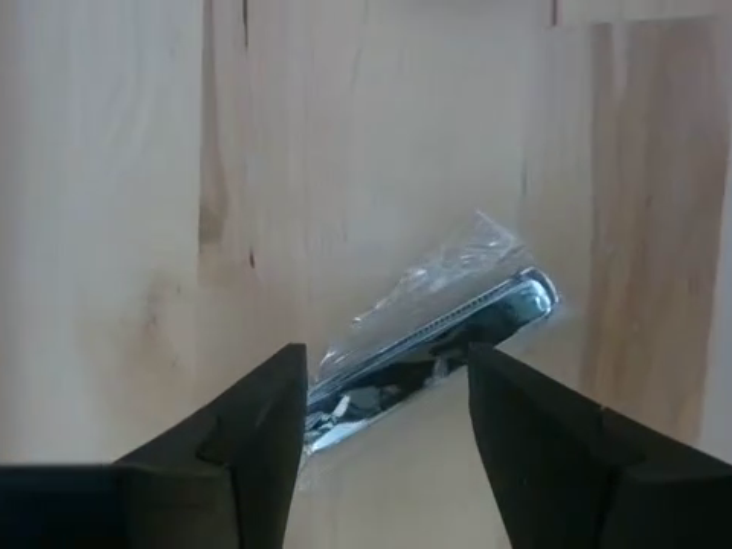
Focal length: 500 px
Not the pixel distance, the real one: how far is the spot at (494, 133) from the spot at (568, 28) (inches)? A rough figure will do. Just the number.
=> 1
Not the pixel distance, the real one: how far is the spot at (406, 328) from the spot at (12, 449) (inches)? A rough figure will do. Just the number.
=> 6
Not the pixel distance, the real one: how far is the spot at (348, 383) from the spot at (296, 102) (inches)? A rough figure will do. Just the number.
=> 3
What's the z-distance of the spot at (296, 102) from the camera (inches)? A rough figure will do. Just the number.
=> 5
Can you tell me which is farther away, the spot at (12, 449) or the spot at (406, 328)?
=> spot at (12, 449)
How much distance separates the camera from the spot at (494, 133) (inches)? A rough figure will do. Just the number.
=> 5
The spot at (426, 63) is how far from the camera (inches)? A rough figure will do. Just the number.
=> 5
